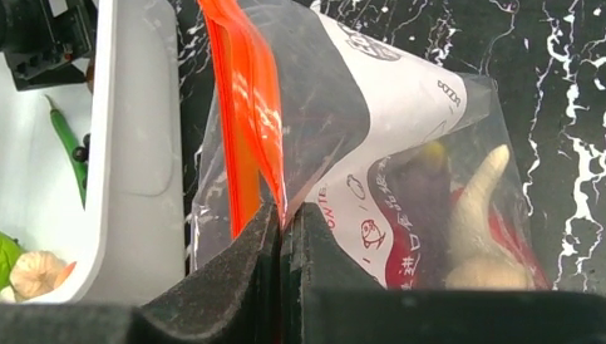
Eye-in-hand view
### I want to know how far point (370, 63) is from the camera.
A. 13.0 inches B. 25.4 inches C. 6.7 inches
C

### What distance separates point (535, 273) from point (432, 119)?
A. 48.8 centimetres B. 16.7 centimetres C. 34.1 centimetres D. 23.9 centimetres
D

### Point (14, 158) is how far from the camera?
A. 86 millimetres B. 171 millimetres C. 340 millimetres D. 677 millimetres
D

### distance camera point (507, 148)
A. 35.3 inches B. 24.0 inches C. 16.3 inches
C

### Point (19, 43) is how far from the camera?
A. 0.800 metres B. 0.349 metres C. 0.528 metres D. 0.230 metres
C

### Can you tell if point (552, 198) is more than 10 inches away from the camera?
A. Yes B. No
A

